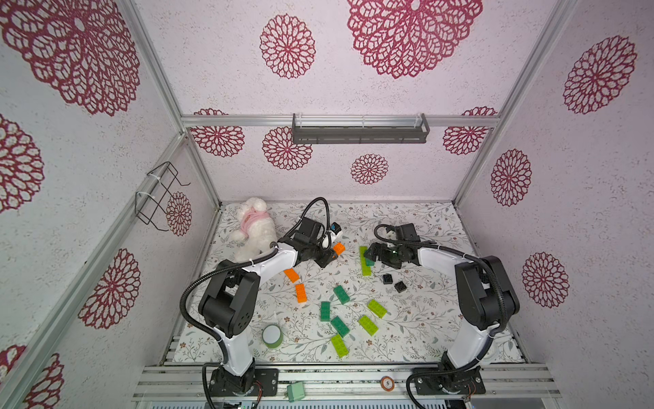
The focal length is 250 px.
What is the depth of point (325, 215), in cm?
118.6
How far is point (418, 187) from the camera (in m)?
1.228
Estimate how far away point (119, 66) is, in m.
0.683
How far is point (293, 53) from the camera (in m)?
0.795
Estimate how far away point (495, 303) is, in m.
0.456
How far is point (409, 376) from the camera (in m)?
0.695
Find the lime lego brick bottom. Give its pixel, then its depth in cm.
(339, 346), 80.8 cm
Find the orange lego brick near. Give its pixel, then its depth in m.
(302, 297), 0.915 m
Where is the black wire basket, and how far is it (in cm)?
(145, 205), 73.6 cm
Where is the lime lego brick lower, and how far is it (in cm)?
(369, 326), 84.6 cm
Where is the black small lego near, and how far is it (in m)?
(400, 287), 0.941 m
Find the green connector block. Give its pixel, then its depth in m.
(296, 388), 0.732 m
